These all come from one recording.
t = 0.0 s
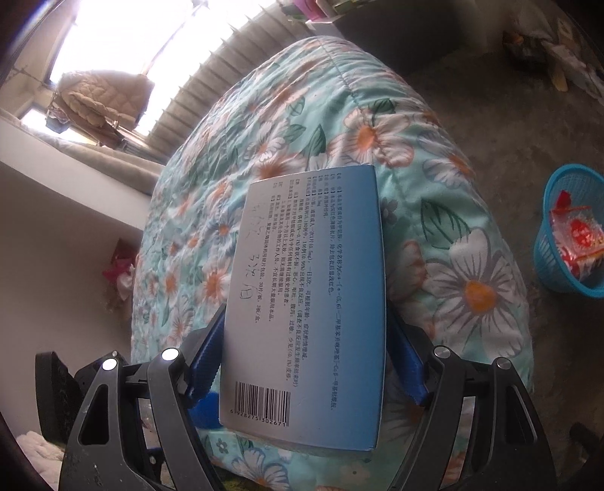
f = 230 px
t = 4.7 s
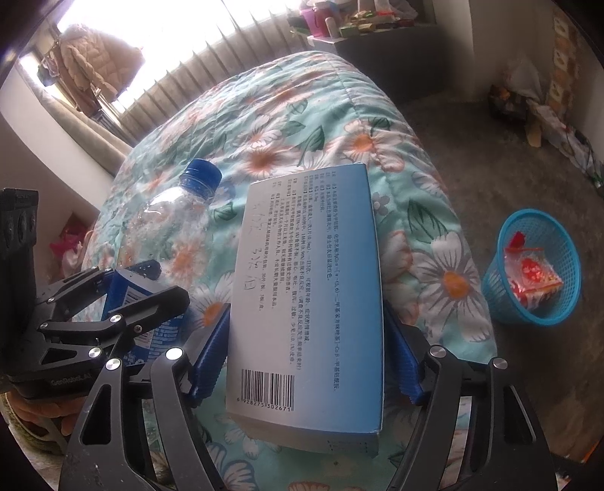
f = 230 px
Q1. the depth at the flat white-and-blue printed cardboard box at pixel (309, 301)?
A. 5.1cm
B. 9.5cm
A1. B

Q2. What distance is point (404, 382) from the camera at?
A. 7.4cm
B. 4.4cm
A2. A

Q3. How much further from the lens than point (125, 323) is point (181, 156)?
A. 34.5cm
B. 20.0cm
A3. B

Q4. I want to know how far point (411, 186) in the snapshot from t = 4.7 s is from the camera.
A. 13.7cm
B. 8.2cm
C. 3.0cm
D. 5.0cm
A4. A

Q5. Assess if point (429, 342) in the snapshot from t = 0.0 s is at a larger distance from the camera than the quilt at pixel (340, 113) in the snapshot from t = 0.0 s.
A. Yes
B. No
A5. B

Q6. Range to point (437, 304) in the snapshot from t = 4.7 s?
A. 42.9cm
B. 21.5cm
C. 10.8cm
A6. C

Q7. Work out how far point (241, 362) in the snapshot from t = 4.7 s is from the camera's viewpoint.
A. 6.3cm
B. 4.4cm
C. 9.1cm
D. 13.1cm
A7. C

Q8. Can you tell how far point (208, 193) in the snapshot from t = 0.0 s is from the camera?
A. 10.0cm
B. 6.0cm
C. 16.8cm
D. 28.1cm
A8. D

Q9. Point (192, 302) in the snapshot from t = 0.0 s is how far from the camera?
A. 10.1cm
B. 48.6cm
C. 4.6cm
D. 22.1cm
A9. D

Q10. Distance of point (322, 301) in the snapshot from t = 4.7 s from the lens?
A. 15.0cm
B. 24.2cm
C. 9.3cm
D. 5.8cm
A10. C

